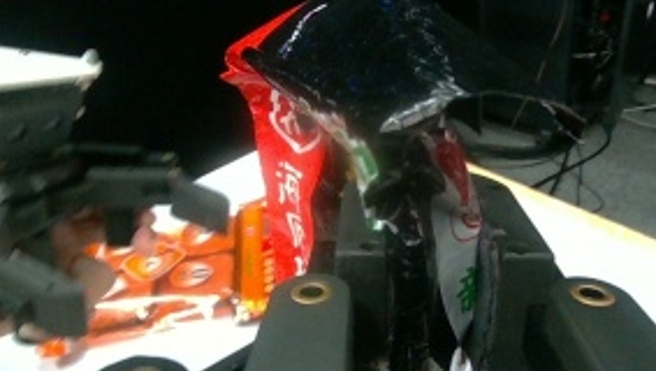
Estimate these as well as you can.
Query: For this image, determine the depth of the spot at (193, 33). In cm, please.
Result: 125.2cm
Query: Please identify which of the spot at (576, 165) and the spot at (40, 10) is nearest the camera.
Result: the spot at (40, 10)
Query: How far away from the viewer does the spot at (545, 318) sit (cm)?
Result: 7.0cm
